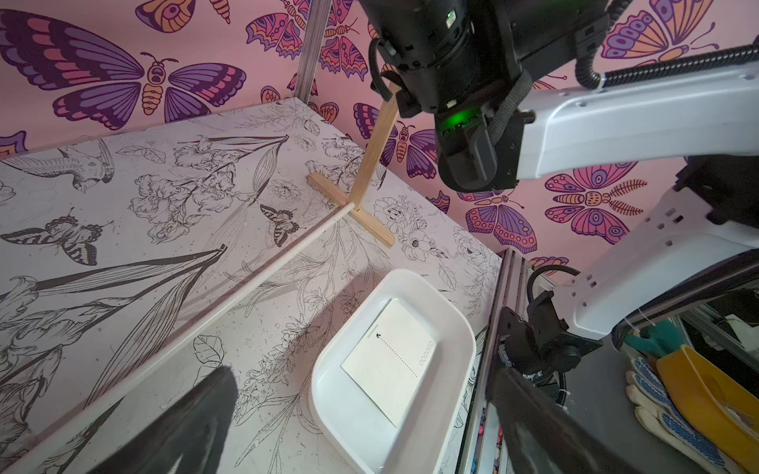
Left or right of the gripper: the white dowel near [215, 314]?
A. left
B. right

A

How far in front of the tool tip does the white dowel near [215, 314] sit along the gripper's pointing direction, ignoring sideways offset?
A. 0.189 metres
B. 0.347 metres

A

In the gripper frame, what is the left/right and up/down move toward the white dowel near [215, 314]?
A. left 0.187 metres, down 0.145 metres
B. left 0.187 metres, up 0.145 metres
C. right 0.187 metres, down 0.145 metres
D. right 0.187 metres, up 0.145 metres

A

